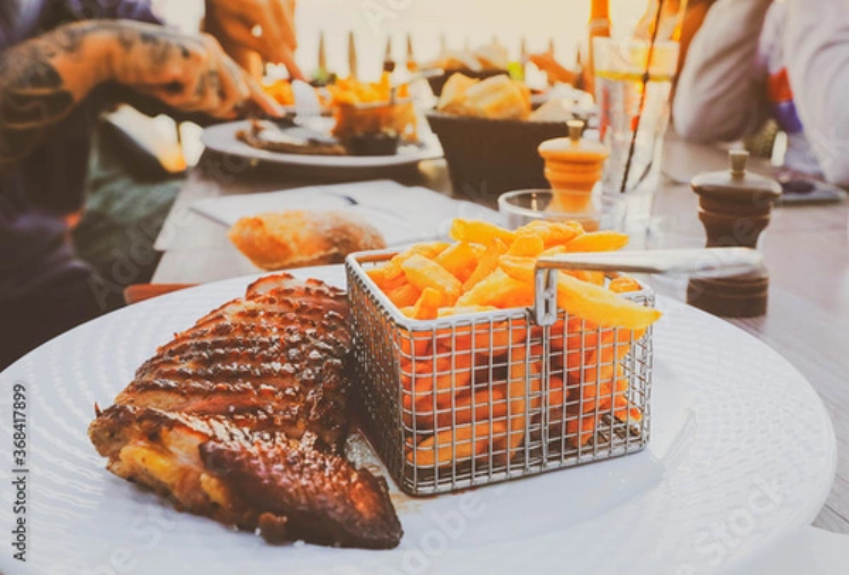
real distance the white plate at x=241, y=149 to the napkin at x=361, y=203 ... 20.9 cm
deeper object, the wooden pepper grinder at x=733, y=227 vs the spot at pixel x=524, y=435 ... the wooden pepper grinder at x=733, y=227
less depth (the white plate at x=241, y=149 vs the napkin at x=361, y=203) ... the napkin
